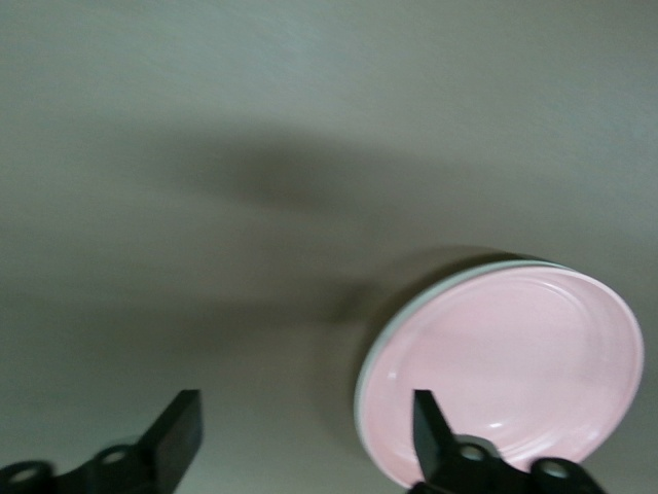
(1) What's the fingertip-to-target distance if the target is the pink plate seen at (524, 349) (millimetres)?
Solution: Looks like 189 mm.
